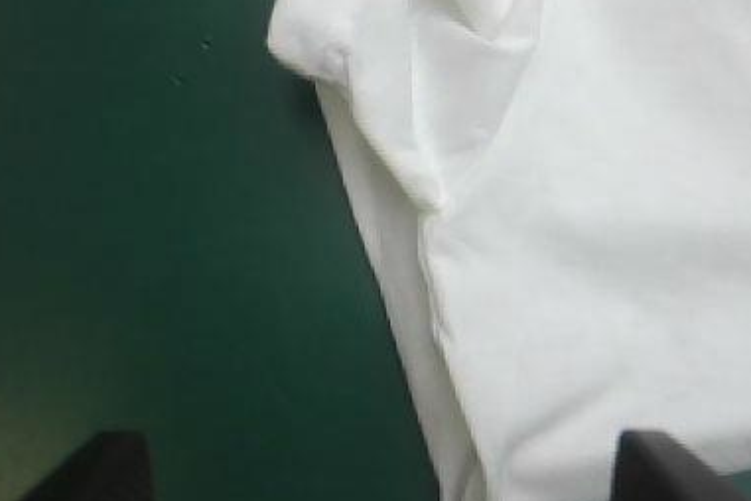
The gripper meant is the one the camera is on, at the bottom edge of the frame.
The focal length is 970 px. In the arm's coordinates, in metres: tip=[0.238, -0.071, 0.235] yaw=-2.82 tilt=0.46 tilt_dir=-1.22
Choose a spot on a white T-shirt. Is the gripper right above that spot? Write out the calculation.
White T-shirt: at (669, 79)
Spot straight below the gripper: (394, 403)
Gap right in the picture ≈ 0.084 m
Gap up in the picture ≈ 0.093 m
Picture right, in the arm's axes = (cos(yaw), sin(yaw)) = (cos(-2.82), sin(-2.82)) = (-0.949, -0.316)
Picture up, in the arm's axes = (-sin(yaw), cos(yaw)) = (0.316, -0.949)
Move = gap right · picture right + gap up · picture up = 0.084 · (-0.949, -0.316) + 0.093 · (0.316, -0.949) = (-0.050, -0.115) m
Goal = tip + move = (0.238, -0.071) + (-0.050, -0.115) = (0.188, -0.186) m
Distance to move = √((-0.050)² + (-0.115)²) = 0.125 m
Lined up (within 0.02 m)? 0.125 ≥ 0.02, so no
